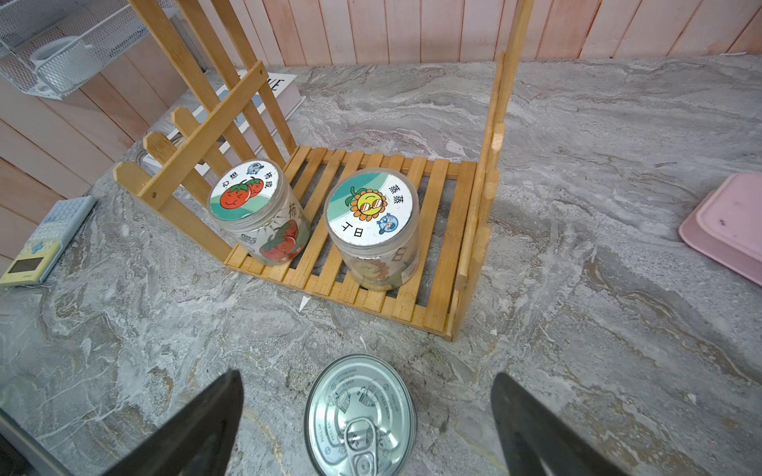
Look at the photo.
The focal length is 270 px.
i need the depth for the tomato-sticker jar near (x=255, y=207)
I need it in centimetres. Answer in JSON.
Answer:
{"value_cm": 25.7}
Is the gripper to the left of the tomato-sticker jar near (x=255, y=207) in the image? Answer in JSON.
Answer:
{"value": false}
